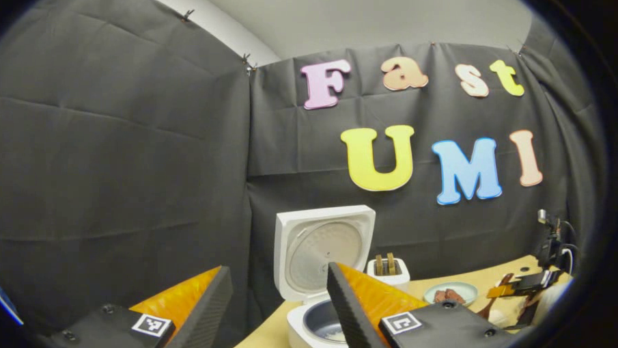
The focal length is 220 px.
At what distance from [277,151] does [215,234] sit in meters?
0.584

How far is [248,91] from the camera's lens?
1.337m

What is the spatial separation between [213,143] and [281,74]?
2.338ft

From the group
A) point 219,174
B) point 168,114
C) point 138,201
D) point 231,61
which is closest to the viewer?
point 138,201

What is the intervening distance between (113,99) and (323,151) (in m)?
0.947

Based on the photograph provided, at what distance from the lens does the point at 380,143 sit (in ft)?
3.215

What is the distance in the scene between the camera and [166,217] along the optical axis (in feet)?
2.183

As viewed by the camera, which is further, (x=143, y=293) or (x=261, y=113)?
(x=261, y=113)

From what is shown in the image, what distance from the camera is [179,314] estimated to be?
0.226 ft

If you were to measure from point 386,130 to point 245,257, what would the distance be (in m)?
1.029

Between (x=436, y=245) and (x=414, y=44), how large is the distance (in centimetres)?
121.6

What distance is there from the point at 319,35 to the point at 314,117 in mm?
2154

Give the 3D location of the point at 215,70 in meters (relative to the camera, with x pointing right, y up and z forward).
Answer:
(-0.507, 0.675, 1.021)

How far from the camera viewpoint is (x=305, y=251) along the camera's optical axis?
18.35 inches

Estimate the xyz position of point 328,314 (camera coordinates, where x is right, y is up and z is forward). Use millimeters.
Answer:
(63, -392, 433)

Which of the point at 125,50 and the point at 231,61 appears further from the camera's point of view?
the point at 231,61

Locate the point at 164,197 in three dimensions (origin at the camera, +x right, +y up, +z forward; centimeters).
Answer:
(-52.7, -10.1, 67.3)

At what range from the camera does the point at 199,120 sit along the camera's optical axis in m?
0.895

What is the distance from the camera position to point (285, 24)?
2212 mm

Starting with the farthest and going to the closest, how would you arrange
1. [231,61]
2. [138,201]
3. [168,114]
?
[231,61], [168,114], [138,201]

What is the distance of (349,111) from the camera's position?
1.066m

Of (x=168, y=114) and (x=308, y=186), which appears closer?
(x=168, y=114)

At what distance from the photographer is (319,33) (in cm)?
233.1
